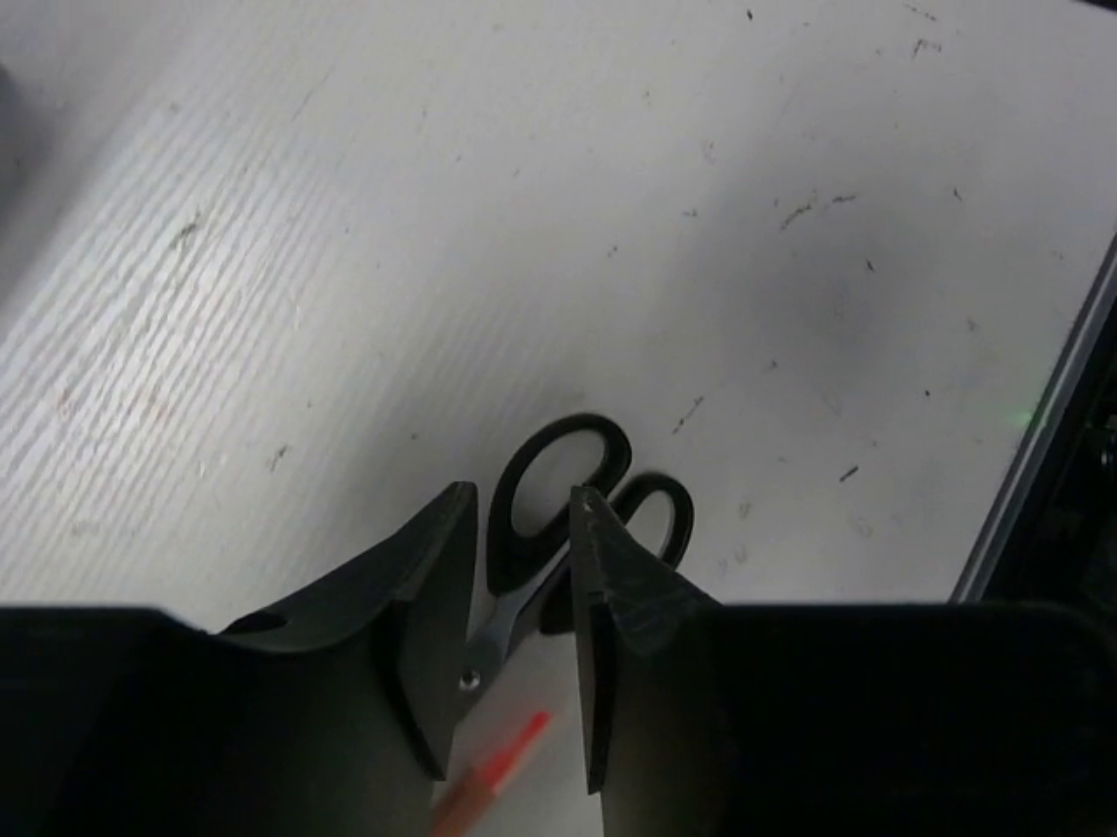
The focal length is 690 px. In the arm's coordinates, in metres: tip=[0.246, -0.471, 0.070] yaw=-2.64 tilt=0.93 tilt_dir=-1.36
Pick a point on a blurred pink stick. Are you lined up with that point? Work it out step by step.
Blurred pink stick: pixel (489, 782)
Spot straight below the gripper: (461, 480)
Error right in the image ≈ 0.008 m
Error up in the image ≈ -0.091 m
Image right, in the arm's axes = (cos(yaw), sin(yaw)) = (cos(-2.64), sin(-2.64)) = (-0.877, -0.481)
Image up, in the arm's axes = (-sin(yaw), cos(yaw)) = (0.481, -0.877)
Move = error right · image right + error up · image up = 0.008 · (-0.877, -0.481) + (-0.091) · (0.481, -0.877) = (-0.051, 0.076) m
Target = tip + move = (0.246, -0.471) + (-0.051, 0.076) = (0.195, -0.395) m
Length of the move = √((-0.051)² + 0.076²) = 0.092 m
Lined up (within 0.02 m)? 0.092 ≥ 0.02, so no
